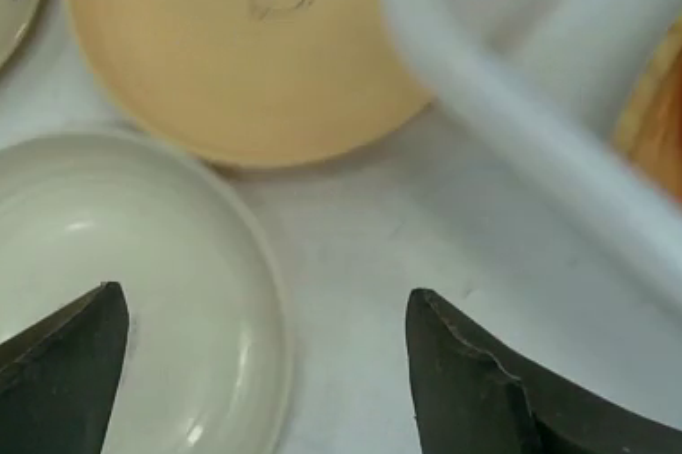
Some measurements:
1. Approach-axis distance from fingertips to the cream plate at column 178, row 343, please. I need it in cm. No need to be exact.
Something like 8 centimeters.
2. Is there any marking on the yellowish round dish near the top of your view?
Yes, it has a faint dark line marking near the top edge of the picture.
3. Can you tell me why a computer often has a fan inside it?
The fan moves air to carry heat away from parts such as the processor.
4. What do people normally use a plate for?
Serving and eating food
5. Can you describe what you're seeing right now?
I see round dishes on a pale surface, with a blurry white bar crossing the upper right, something orange at the right edge and my two dark gripper fingers at the bottom.
